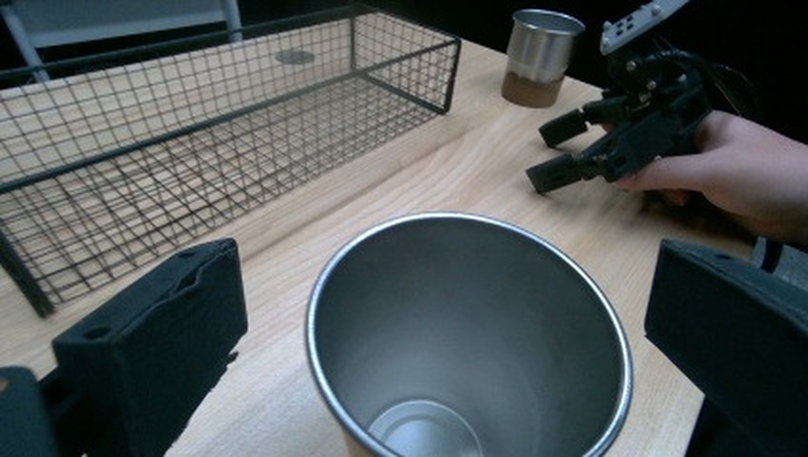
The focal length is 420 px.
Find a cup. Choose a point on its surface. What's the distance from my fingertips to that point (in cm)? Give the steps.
Where the fingertips would meet: at (439, 256), depth ≈ 11.4 cm
Cup: at (530, 79), depth ≈ 45.5 cm
Ahead = object depth - fingertip depth = 45.5 - 11.4 = 34.1 cm
Right of the fingertips ≈ 13.0 cm
Down from the fingertips ≈ -17.3 cm
Distance = √(ahead² + right² + down²) = √(34.1² + 13.0² + (-17.3)²) = 40.4 cm
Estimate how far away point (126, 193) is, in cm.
30.0
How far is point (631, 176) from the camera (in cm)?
30.4
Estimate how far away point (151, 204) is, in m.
0.295
